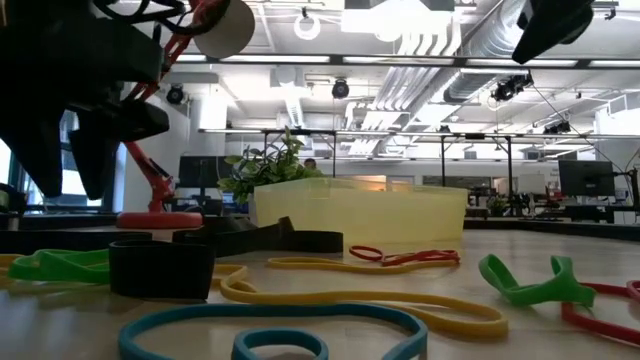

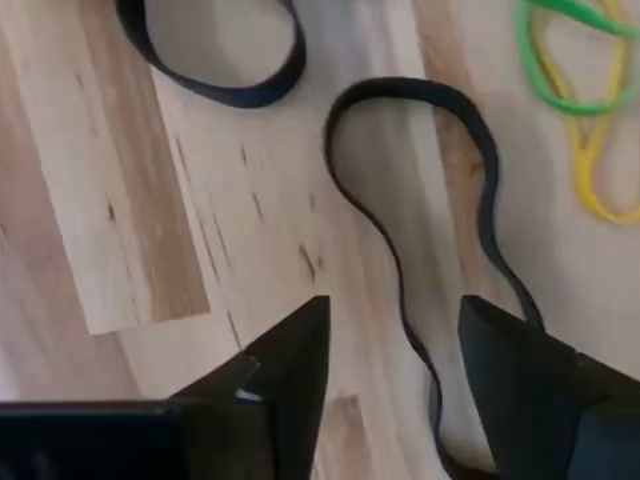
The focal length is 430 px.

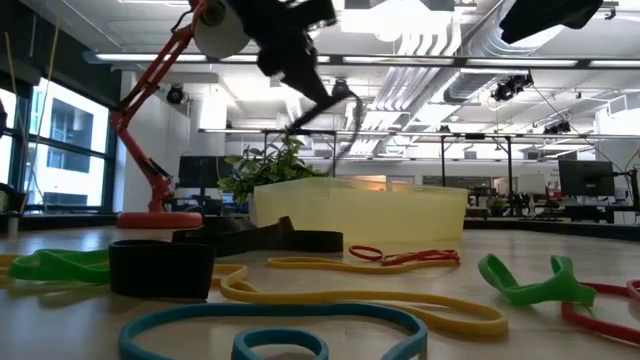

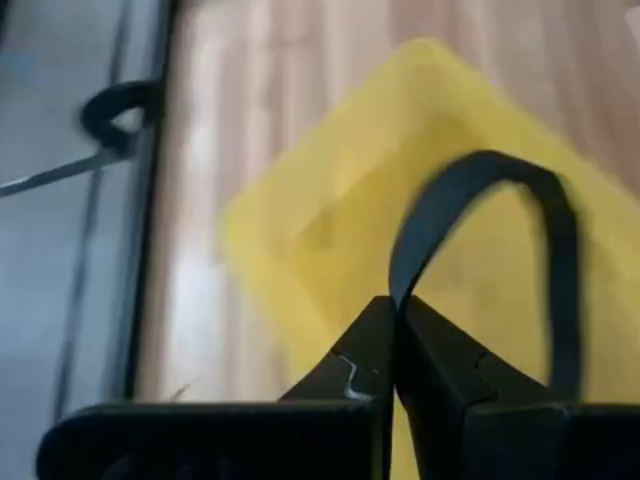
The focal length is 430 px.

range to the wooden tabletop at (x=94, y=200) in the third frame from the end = 6.2 inches
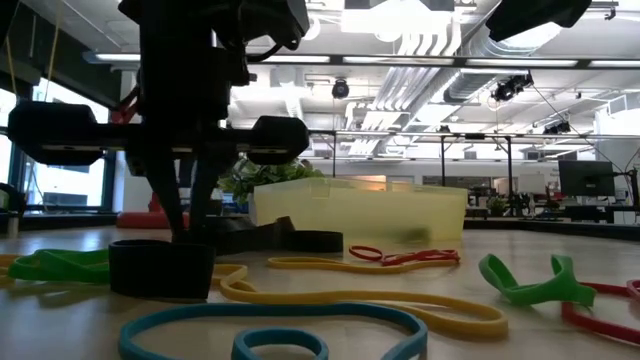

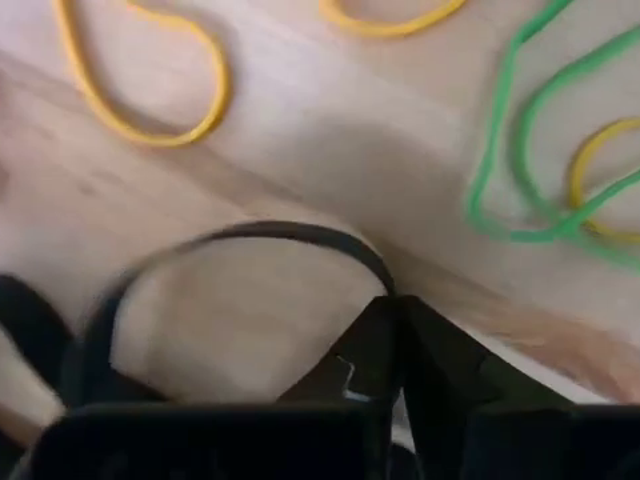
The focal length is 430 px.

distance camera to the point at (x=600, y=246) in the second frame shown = 5.6 inches
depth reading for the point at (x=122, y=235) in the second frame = 6.2 inches
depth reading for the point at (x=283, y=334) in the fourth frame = 12.6 inches
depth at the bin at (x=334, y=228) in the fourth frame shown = 12.8 inches
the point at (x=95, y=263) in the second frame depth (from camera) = 6.3 inches
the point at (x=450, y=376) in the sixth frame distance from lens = 2.5 inches
